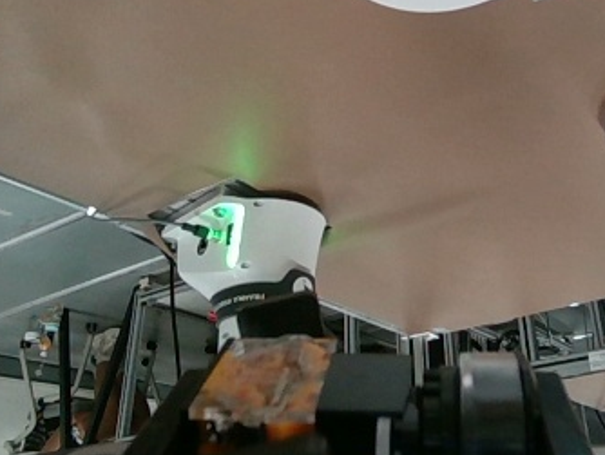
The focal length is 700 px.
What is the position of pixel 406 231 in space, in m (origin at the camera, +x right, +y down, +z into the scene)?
(0.149, 0.005, 0.994)

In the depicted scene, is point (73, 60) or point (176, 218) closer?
point (73, 60)

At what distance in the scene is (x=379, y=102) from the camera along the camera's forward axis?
69.5cm

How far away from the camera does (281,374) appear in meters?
0.145

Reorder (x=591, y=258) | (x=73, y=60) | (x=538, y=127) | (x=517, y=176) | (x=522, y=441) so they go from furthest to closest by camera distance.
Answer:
1. (x=591, y=258)
2. (x=517, y=176)
3. (x=538, y=127)
4. (x=73, y=60)
5. (x=522, y=441)

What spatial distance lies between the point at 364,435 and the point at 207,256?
787 mm

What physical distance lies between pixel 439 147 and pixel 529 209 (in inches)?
8.85

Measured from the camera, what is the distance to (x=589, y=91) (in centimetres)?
66.7

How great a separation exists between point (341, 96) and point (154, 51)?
0.177 meters

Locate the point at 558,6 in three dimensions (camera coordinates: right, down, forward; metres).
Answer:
(0.214, -0.185, 0.552)

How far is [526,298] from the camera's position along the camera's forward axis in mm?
1284

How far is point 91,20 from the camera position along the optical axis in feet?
1.957

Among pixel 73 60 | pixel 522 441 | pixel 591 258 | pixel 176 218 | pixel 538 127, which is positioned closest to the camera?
pixel 522 441

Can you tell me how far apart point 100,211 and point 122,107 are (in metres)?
0.255

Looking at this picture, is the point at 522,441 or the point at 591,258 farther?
the point at 591,258

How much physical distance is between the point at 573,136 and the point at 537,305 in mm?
644

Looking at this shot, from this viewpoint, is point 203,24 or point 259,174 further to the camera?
point 259,174

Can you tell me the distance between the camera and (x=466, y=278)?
1.175m

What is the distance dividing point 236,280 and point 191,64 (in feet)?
1.022

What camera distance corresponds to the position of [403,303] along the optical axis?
1297 millimetres

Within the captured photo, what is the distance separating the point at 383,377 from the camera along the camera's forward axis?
0.458 ft

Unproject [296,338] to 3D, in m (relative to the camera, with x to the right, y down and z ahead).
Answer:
(-0.001, 0.024, 0.159)

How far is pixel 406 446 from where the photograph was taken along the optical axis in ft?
0.423
